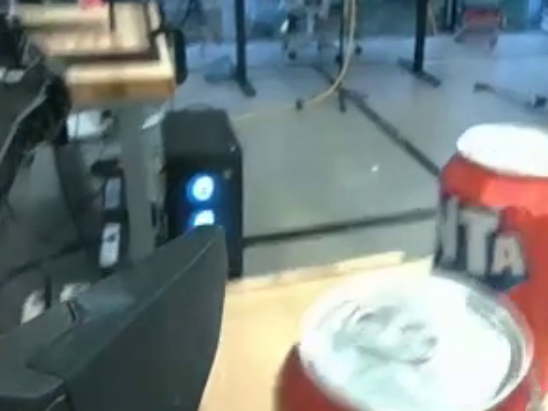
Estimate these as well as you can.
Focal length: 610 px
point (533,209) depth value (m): 0.23
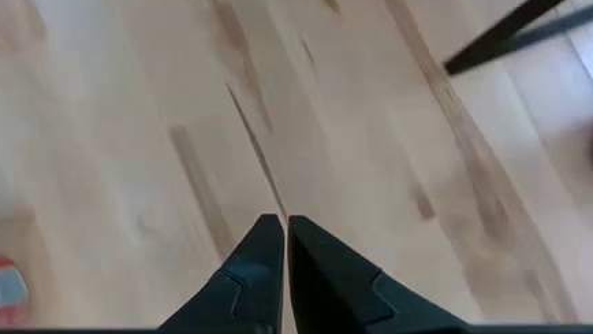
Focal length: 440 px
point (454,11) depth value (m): 0.30
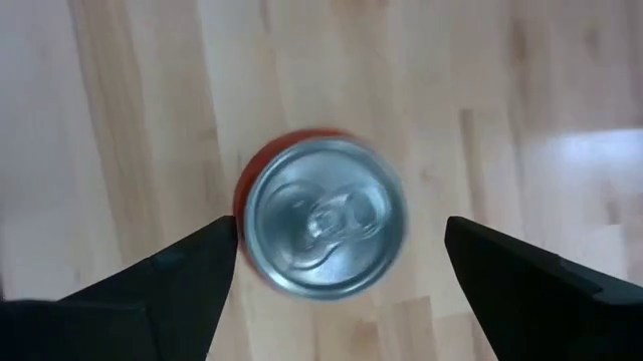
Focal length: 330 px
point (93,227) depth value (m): 0.21
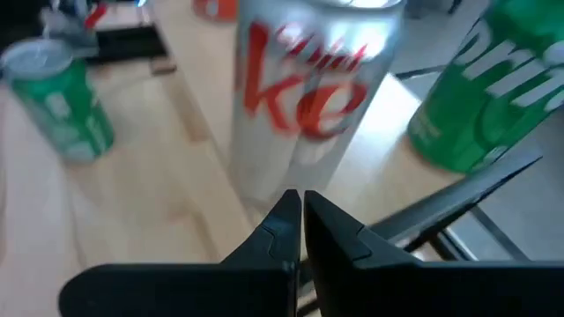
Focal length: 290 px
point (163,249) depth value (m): 0.29
